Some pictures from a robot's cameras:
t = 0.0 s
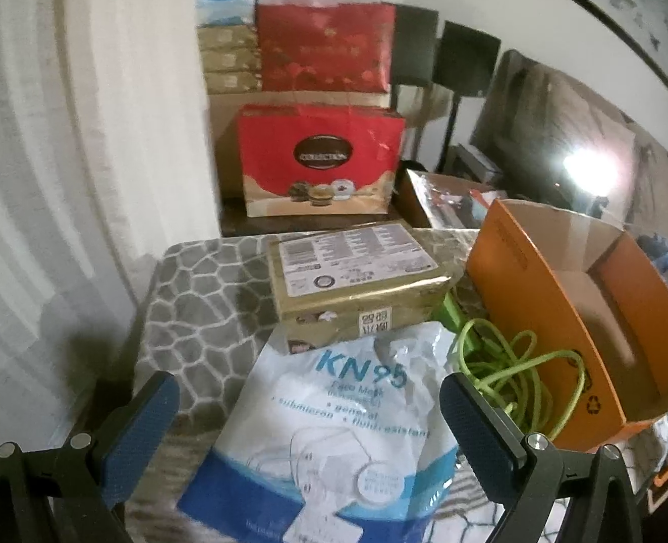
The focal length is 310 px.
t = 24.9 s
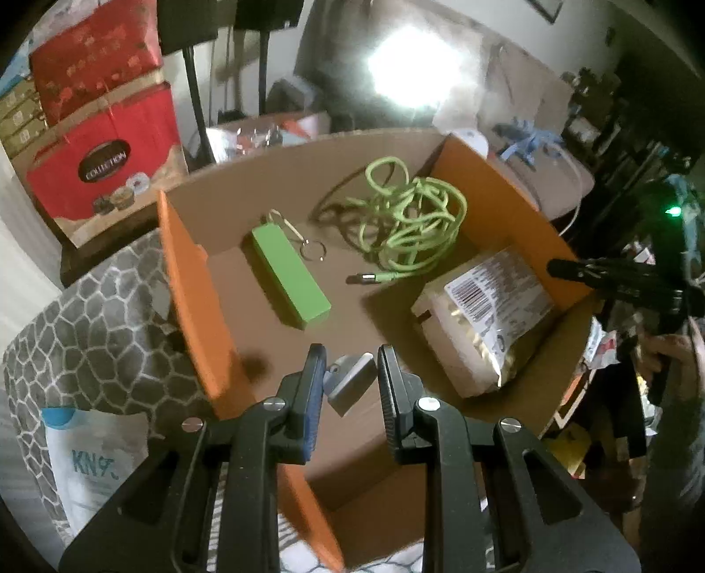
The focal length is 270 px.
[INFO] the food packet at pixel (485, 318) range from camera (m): 0.19
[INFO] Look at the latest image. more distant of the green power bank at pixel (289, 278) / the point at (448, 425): green power bank at pixel (289, 278)
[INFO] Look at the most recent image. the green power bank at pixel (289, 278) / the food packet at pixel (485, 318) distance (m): 0.15
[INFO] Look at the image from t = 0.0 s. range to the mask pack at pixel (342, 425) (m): 0.20
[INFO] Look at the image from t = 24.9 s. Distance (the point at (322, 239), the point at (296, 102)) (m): 0.76
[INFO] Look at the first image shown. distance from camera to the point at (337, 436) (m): 0.19
